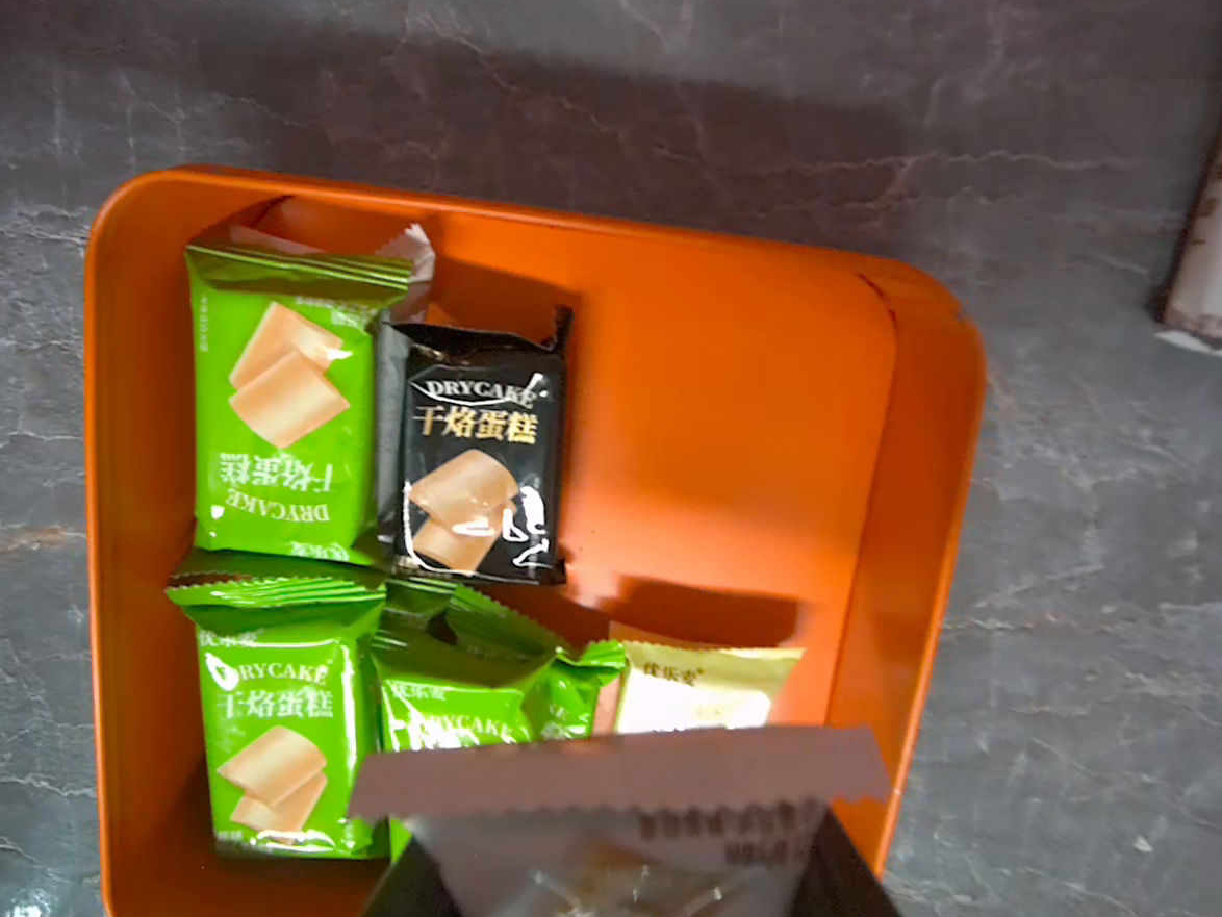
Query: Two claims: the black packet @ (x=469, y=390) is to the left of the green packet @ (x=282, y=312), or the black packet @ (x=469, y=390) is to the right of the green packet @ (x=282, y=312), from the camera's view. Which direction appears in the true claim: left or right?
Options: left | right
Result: right
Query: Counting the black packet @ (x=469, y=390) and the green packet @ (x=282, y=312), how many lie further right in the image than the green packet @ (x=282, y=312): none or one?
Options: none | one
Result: one
